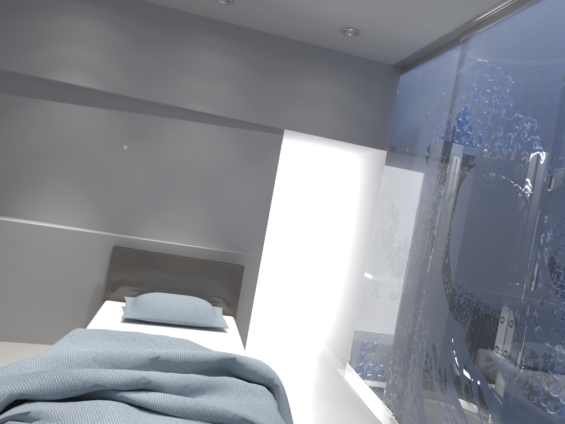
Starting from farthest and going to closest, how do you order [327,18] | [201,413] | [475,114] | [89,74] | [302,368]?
[302,368], [89,74], [327,18], [475,114], [201,413]

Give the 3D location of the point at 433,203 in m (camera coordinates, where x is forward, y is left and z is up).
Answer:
(3.31, -1.02, 0.06)

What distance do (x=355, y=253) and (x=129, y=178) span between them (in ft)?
7.21

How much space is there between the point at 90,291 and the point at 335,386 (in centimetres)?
209

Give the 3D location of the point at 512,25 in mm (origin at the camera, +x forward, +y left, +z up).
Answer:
(2777, -1307, 1057)

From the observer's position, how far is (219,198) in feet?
13.5

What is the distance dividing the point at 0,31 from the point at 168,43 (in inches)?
47.7

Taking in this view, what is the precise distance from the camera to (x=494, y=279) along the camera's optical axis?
2.55 meters

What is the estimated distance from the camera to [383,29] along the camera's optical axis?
3549 mm

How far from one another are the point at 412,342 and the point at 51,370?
2.25 m

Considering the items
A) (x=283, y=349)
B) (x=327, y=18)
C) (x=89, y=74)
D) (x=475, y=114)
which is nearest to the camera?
(x=475, y=114)

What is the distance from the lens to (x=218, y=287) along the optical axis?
3912mm

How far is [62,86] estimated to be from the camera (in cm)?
383

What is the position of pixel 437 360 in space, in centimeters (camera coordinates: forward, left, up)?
(294, -93, -89)

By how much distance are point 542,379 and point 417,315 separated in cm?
119

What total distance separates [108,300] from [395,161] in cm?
255

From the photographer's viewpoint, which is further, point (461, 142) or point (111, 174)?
point (111, 174)

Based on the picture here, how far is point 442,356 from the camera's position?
290 centimetres

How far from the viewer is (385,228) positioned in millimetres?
4072

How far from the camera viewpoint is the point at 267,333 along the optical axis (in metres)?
5.17

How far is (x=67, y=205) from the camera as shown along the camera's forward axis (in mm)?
3880

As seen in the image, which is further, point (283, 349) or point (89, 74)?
point (283, 349)
